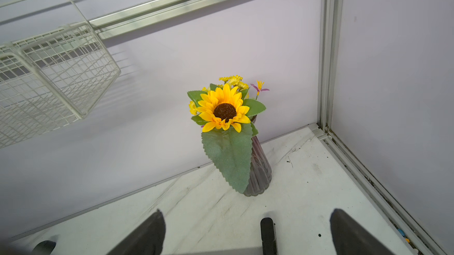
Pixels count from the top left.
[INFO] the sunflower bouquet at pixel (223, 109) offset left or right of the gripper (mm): 36 left
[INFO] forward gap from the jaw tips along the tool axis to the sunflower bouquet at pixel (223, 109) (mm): 185
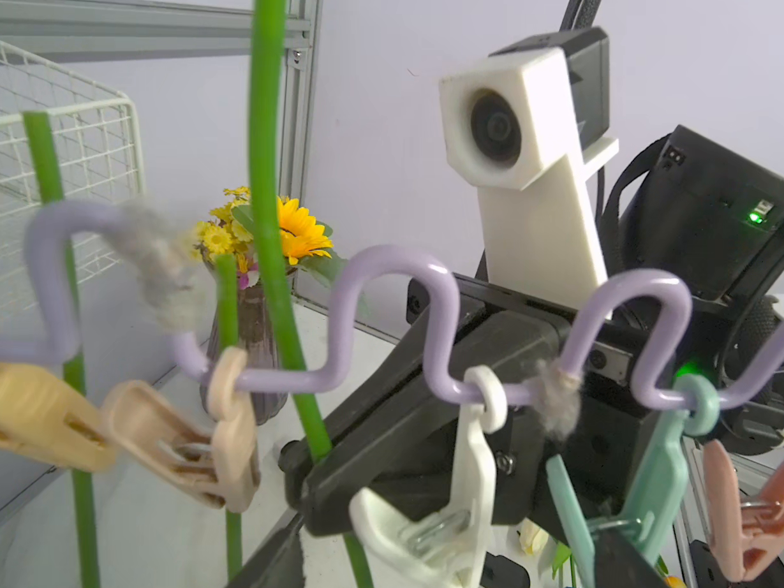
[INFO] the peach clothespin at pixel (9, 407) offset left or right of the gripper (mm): 87 left
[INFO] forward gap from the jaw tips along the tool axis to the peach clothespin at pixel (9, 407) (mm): 5
